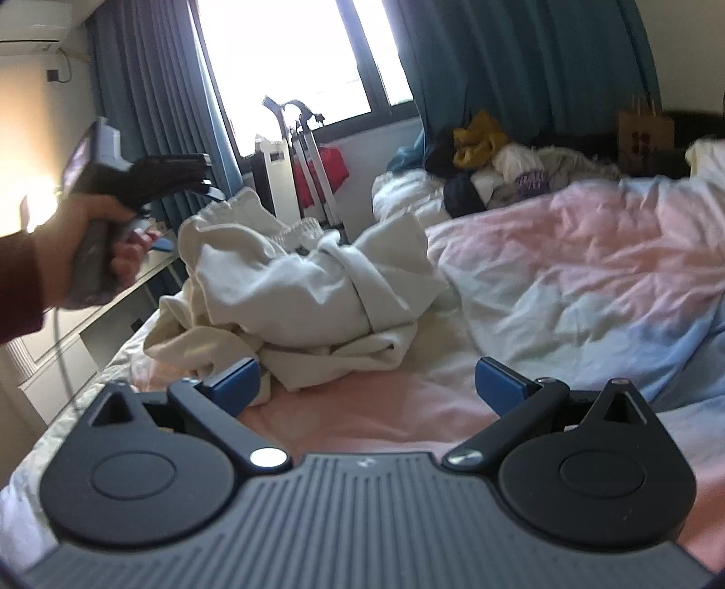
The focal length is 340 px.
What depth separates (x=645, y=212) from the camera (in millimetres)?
388

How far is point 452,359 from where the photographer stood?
306mm

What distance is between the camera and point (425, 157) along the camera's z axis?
1.19 metres

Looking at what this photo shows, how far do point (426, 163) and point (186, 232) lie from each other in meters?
0.97

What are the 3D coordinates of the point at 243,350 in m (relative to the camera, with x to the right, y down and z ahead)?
(-0.127, 0.068, 0.320)

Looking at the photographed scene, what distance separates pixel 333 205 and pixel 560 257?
1.06 metres

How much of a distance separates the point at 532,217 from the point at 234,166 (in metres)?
1.51

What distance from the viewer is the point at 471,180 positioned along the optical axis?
1.03 metres

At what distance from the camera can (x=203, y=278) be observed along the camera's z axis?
31.2 centimetres

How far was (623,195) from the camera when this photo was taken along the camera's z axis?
43.6 centimetres

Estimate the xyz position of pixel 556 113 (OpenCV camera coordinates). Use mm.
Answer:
(875, -788, 1247)

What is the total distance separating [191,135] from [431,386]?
1.75 m

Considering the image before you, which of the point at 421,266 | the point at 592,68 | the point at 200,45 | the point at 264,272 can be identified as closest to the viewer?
the point at 264,272

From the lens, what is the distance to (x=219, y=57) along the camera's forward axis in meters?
1.45

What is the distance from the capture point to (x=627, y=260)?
1.083 feet

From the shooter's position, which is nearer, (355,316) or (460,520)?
(460,520)

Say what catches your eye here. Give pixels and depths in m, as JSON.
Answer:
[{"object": "bed", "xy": [566, 253], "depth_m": 0.395}]

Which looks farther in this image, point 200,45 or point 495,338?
point 200,45
